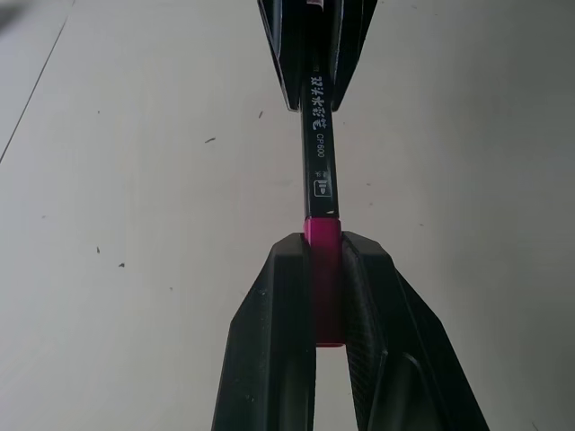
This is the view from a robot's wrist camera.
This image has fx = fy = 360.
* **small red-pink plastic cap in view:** Yes
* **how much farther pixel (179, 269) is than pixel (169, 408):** 0.031 metres
